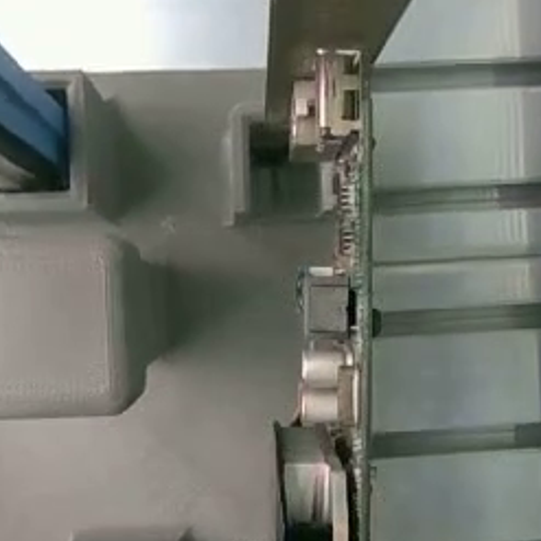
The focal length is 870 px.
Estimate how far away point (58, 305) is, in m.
0.14
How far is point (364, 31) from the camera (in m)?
0.14
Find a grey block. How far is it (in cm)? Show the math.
Location: (58, 307)
Endpoints: (53, 231), (60, 417)
Size in pixels = √((60 - 53)² + (417 - 231)²) = 186 px
Physical size ≈ 2.9 cm
Distance from the camera = focal length · physical size / size in pixels = 870 · 2.9 / 186 = 13.6 cm
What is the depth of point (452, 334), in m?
0.28
